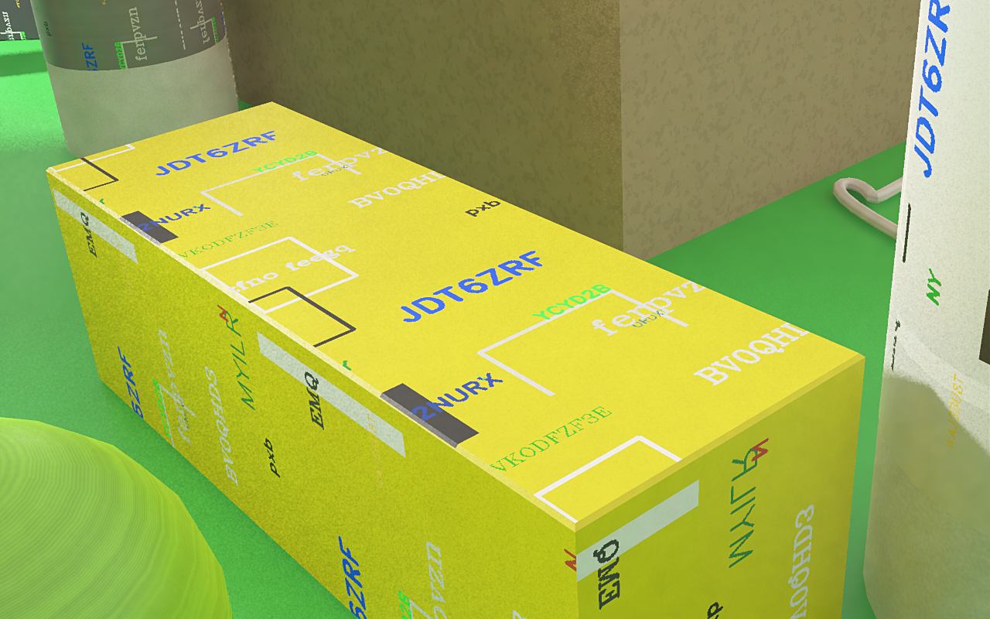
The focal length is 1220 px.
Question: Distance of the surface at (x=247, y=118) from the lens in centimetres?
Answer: ~34.5 centimetres.

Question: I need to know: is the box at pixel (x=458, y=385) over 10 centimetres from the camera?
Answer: Yes.

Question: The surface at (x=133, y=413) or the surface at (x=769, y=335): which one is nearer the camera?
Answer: The surface at (x=769, y=335).

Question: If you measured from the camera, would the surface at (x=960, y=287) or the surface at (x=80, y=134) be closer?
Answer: The surface at (x=960, y=287).

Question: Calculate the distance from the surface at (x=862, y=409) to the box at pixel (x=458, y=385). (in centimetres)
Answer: ~14.4 centimetres.

